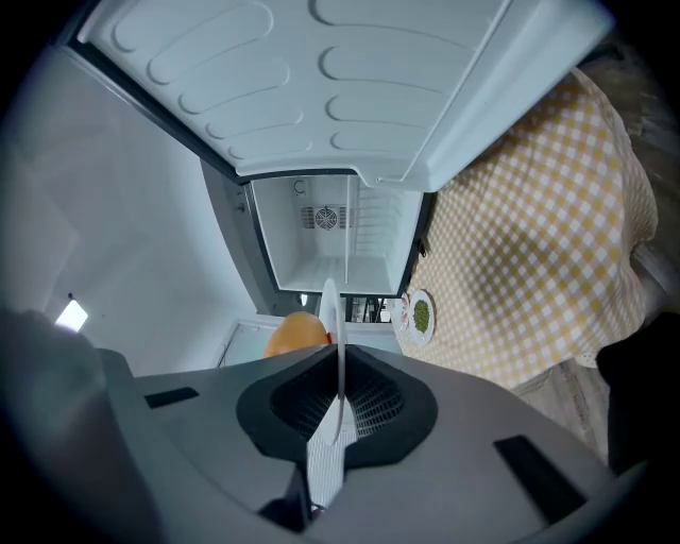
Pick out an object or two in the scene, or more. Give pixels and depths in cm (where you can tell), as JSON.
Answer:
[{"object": "plate", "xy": [329, 318]}, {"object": "orange food", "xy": [294, 334], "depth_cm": 12.2}]

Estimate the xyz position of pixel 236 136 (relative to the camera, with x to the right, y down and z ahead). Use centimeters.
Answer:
(-15.6, -19.6, 17.2)

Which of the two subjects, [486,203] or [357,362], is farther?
[486,203]

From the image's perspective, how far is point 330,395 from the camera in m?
0.096

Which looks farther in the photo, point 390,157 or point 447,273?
point 447,273

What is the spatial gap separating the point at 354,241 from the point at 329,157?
43.9 cm

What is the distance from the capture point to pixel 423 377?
0.063 m

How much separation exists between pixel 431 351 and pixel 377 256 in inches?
17.33

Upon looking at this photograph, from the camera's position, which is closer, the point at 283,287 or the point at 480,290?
the point at 480,290

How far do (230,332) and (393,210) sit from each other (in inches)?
86.44

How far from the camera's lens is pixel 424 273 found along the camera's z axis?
1.422ft

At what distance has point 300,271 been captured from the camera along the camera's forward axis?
630 mm

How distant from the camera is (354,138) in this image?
0.198 m

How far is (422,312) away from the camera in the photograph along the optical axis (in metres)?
0.423

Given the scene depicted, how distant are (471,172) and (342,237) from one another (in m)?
0.494

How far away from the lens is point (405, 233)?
459mm

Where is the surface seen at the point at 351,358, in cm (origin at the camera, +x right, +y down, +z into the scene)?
(0.6, 5.6, 9.4)

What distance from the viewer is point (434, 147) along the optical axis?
0.628 ft
